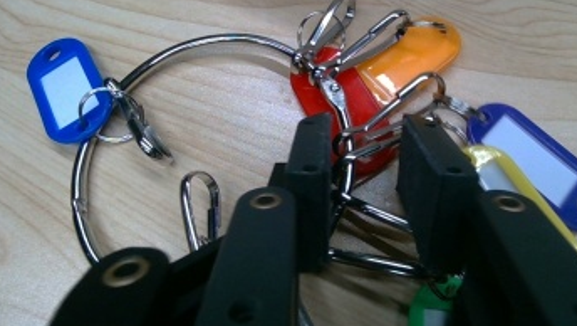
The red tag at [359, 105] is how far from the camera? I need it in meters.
Approximately 0.115 m.

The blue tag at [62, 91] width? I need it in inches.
Approximately 0.8 in.

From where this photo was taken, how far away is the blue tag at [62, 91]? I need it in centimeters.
Approximately 11.7 cm.

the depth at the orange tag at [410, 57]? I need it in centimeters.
Approximately 12.2 cm.

